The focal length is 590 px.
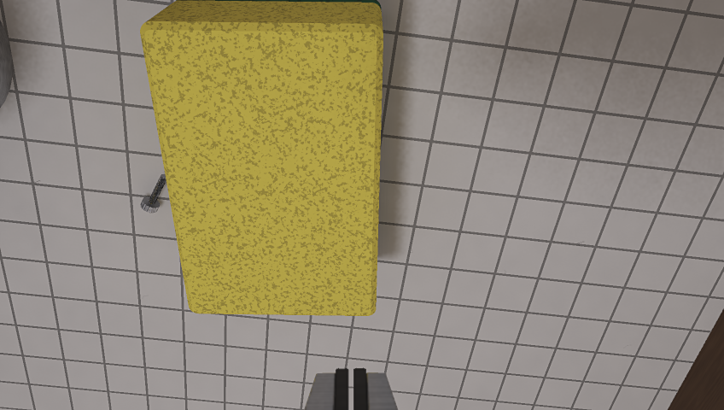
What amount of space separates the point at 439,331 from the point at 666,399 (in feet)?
0.417

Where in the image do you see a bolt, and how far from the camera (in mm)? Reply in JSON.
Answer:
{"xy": [152, 201], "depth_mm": 241}

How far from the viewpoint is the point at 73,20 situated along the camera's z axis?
210 mm

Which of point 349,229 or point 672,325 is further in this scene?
point 672,325

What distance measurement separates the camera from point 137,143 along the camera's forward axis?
233mm

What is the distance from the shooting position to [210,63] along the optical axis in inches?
6.92

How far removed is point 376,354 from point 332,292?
0.273 ft

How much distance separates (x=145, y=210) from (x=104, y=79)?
0.176 feet

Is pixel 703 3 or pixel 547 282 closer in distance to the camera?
pixel 703 3

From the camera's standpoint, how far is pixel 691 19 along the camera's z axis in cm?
20.7

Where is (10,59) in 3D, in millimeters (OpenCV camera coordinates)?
(-128, -53, 216)

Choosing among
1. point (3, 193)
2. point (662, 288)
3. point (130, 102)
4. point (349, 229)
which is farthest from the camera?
point (662, 288)

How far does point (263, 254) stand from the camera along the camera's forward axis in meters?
0.210

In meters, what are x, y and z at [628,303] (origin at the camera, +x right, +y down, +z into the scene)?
(0.123, 0.045, 0.271)

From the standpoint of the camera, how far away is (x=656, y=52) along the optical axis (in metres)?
0.213

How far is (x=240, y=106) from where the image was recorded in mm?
182

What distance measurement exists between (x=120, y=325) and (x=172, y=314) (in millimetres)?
27

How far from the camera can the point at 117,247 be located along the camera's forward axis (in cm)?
25.8

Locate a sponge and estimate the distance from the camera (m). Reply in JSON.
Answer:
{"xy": [271, 150], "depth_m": 0.190}
